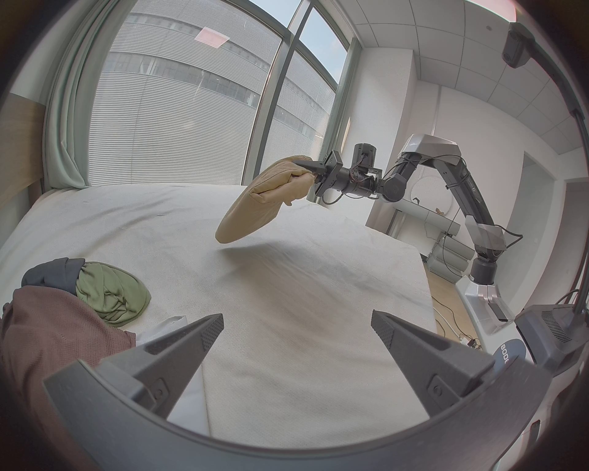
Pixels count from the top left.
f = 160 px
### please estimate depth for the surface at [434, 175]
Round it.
185 cm

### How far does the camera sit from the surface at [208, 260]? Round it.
33 cm

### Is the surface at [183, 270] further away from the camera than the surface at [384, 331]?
yep

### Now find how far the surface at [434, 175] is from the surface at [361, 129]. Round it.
136 cm

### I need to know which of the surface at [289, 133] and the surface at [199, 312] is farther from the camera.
the surface at [289, 133]

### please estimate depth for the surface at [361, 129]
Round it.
177 cm

